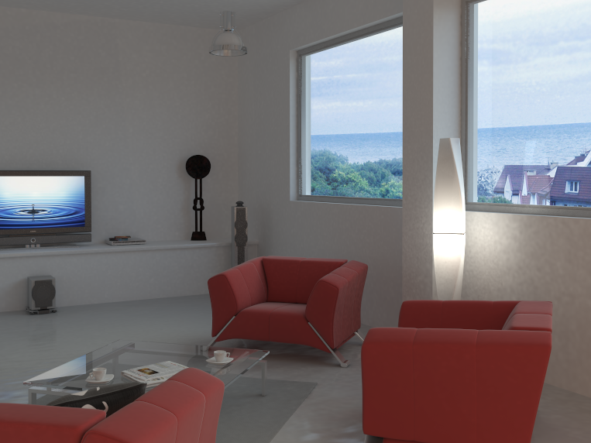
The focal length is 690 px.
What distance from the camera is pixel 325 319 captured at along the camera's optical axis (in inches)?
213

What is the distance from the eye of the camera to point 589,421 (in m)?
4.26

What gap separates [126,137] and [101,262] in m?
1.70

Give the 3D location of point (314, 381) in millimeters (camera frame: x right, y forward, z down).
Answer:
(134, 5043, 1158)

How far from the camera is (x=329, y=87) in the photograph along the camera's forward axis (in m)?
7.63

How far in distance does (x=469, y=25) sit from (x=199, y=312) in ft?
13.4

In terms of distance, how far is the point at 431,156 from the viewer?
18.7 feet

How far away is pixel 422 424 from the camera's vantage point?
3.54m

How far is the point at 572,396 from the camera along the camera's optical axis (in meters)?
4.72

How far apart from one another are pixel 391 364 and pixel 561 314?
1.92 metres

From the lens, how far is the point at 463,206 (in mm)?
5233

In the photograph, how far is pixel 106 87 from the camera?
337 inches

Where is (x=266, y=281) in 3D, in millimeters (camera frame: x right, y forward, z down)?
(-270, 6311, 548)

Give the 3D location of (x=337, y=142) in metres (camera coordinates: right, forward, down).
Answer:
(0.46, 7.53, -0.87)

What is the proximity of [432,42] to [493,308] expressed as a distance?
7.97ft

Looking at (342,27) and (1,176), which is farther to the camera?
(1,176)

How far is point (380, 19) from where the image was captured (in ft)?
21.6

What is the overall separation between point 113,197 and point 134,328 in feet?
8.18

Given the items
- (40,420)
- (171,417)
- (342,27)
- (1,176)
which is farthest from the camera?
(1,176)

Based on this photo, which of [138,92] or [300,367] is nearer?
[300,367]

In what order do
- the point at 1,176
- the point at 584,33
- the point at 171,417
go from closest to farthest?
the point at 171,417
the point at 584,33
the point at 1,176

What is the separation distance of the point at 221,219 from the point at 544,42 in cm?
539

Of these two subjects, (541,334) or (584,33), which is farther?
(584,33)
